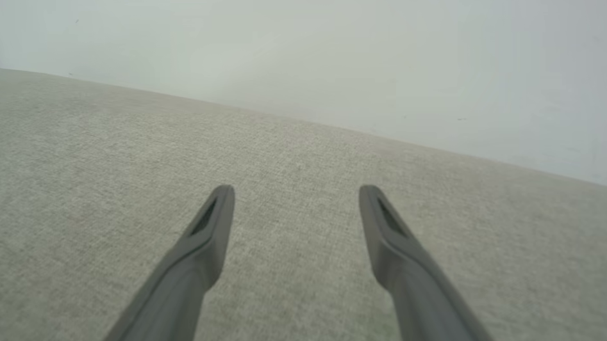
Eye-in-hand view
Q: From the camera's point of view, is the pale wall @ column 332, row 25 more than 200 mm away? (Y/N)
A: Y.
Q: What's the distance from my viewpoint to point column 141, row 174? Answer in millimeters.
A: 182 mm.
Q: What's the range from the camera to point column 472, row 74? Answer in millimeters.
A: 402 mm.
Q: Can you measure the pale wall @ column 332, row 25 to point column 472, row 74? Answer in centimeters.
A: 19.3 cm.
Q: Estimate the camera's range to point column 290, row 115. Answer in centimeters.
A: 51.3 cm.
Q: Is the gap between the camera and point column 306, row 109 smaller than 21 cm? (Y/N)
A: N.
